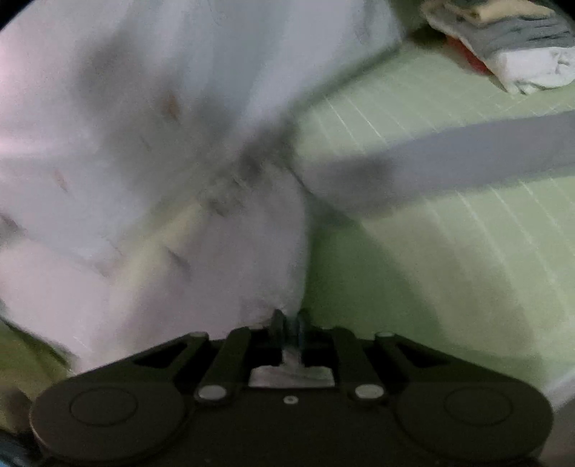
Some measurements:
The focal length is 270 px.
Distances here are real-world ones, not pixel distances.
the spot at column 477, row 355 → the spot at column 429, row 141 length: 28.8 centimetres
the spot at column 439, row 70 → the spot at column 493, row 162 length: 27.9 centimetres
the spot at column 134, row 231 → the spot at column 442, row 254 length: 86.6 centimetres
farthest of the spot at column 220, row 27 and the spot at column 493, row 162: the spot at column 220, row 27
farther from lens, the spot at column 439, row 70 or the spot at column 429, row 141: the spot at column 439, row 70
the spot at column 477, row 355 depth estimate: 18.4 centimetres
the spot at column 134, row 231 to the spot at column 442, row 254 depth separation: 52.5 centimetres
